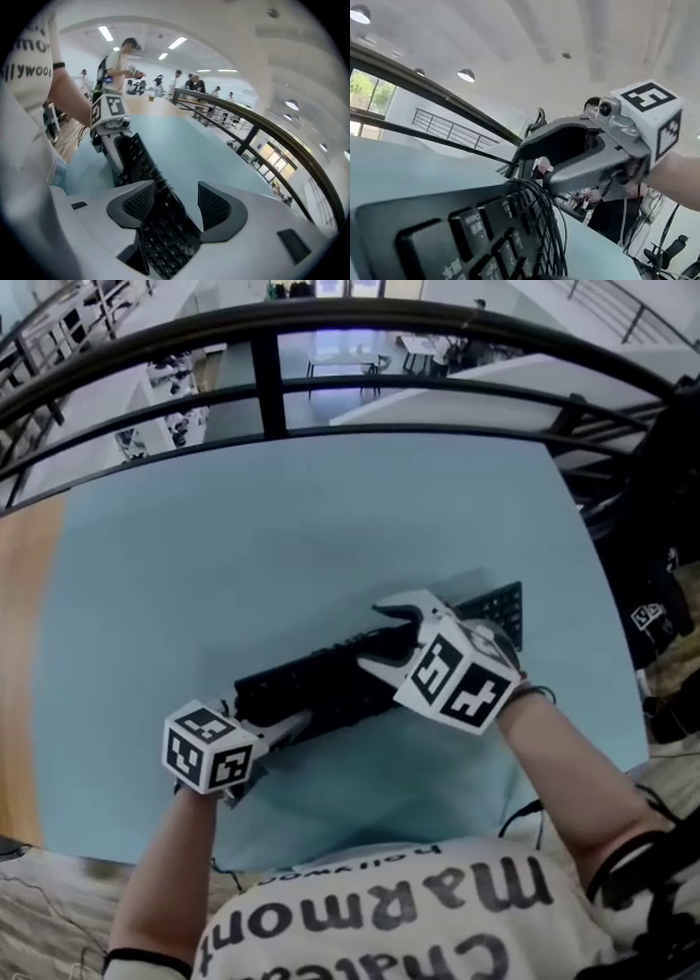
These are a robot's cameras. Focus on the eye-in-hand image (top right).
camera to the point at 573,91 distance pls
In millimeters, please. The point at 573,91 sits about 5222 millimeters away.
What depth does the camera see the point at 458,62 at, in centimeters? Looks like 562.4 centimeters.
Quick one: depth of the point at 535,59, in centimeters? The camera is 513.7 centimeters from the point at 535,59.
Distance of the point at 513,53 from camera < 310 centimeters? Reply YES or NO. NO.
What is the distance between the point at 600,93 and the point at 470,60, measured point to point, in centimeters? It's about 407.3 centimeters.
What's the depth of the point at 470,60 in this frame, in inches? Approximately 219.5 inches.
